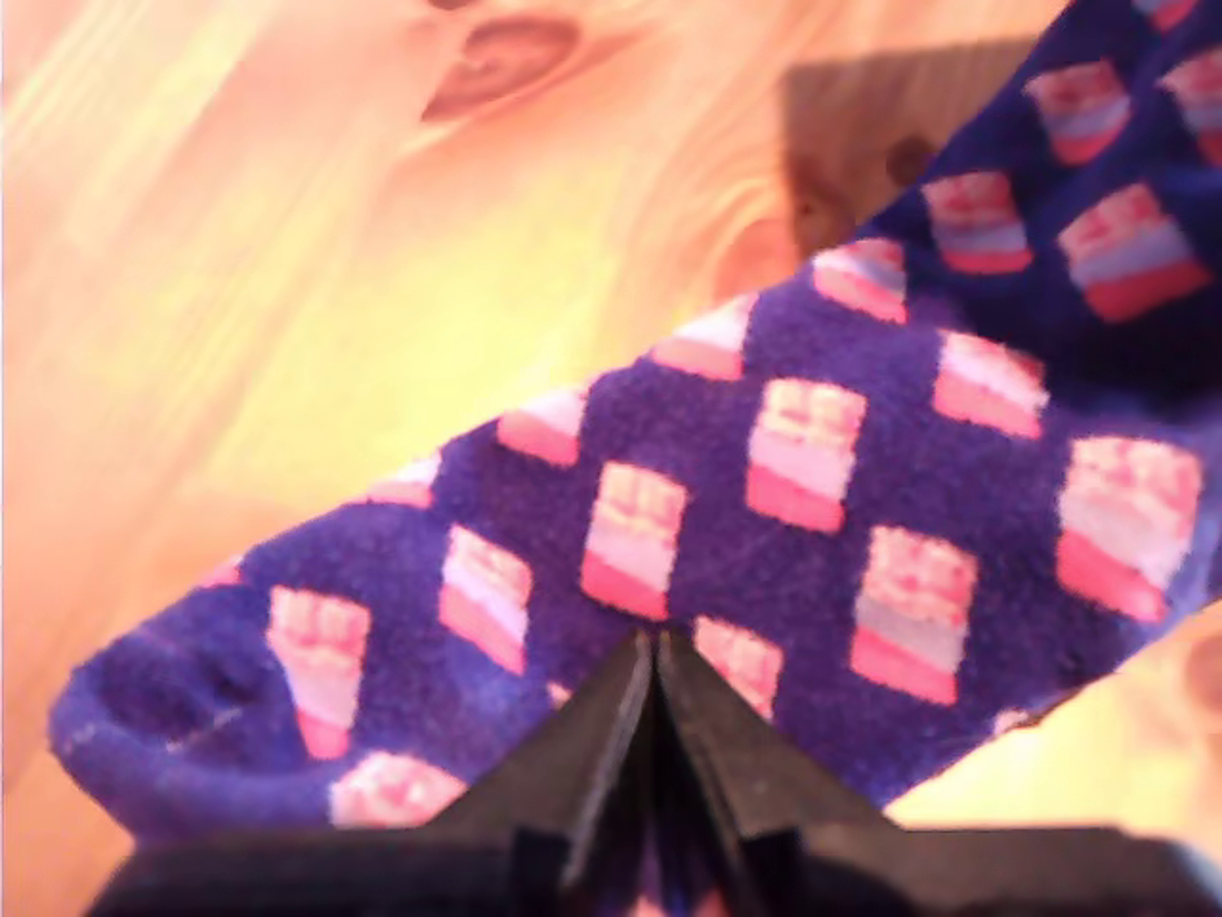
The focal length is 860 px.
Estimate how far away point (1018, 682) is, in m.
0.118
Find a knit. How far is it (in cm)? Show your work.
Location: (802, 478)
Edge pixels: (629, 366), (908, 788)
Size in pixels = sqrt((908 - 629)**2 + (788 - 366)**2) = 506 px
True size ~ 7.5 cm
Depth = focal length * true size / size in pixels = 860 * 7.5 / 506 = 12.7 cm
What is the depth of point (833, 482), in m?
0.128
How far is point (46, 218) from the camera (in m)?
0.180
